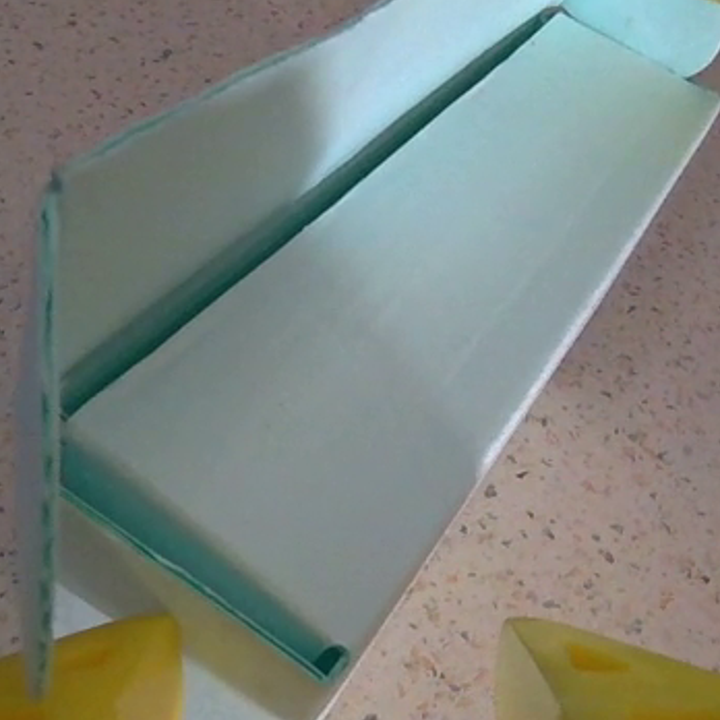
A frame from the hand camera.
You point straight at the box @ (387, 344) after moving 0.6 cm to the right and 2.8 cm up.
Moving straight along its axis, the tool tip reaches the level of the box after 2.5 cm.
